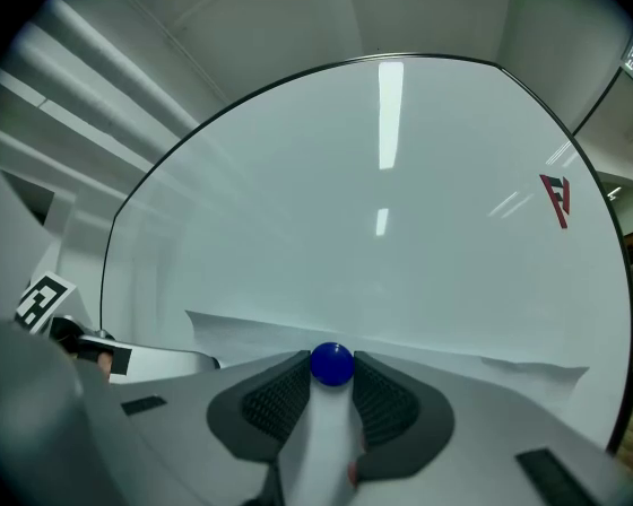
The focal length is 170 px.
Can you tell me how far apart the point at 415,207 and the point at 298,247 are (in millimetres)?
91

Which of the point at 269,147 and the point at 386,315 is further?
the point at 269,147

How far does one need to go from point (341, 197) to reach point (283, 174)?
2.59 inches

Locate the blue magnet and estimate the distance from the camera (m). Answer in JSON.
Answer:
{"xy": [330, 364], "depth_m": 0.097}

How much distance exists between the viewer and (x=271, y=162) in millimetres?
167

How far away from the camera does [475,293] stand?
81 mm

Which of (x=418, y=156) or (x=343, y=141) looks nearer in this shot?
(x=418, y=156)

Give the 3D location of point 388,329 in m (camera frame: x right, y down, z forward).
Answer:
(0.044, 0.047, 0.094)

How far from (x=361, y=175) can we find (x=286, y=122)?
133mm

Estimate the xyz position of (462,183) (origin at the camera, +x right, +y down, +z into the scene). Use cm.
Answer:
(11.2, -5.6, 10.1)

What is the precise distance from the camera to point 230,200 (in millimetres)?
171

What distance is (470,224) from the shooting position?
0.093 metres

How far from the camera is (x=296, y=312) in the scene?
11.5 centimetres

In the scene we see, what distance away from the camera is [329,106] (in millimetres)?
170

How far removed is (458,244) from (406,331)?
6.8 centimetres

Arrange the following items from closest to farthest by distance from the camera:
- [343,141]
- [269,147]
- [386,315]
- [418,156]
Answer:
[386,315]
[418,156]
[343,141]
[269,147]

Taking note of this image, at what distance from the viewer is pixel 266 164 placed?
0.552ft

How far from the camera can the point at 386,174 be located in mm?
123

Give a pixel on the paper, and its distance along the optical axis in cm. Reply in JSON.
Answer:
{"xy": [261, 333], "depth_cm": 11.9}
